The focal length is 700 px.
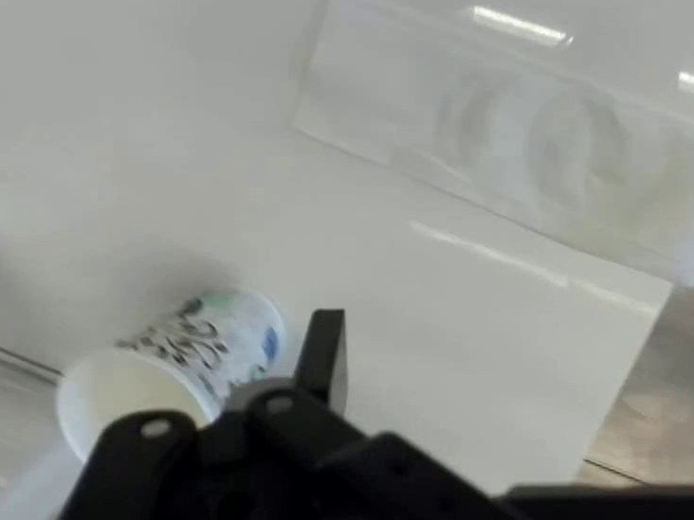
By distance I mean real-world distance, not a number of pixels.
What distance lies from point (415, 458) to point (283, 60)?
343 millimetres

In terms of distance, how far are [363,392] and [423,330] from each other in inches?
2.48

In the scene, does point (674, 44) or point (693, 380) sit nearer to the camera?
point (674, 44)

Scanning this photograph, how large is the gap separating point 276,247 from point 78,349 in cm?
18.3

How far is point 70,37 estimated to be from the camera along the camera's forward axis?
440 mm

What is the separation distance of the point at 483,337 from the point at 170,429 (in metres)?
0.328

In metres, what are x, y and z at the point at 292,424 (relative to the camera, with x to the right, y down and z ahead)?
(-0.008, 0.026, 0.111)

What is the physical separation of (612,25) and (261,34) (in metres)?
0.194

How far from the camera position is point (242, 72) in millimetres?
413

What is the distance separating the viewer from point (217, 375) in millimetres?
371

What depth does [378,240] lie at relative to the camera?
1.376ft

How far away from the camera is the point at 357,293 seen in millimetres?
433

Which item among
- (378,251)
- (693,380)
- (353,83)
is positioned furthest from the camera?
(693,380)

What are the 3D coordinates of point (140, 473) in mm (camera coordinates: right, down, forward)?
(-28, 30, 100)

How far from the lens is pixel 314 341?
14.0 cm

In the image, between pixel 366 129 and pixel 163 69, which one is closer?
pixel 366 129

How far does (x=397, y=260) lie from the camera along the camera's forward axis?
0.420m

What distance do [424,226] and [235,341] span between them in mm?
126

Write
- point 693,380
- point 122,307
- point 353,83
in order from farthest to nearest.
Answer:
point 693,380 → point 122,307 → point 353,83

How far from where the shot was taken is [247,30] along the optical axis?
1.323 ft

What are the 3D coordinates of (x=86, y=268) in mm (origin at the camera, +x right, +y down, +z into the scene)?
(-177, 6, 495)

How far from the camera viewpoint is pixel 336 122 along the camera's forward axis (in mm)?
405

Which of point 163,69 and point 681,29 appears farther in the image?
point 163,69
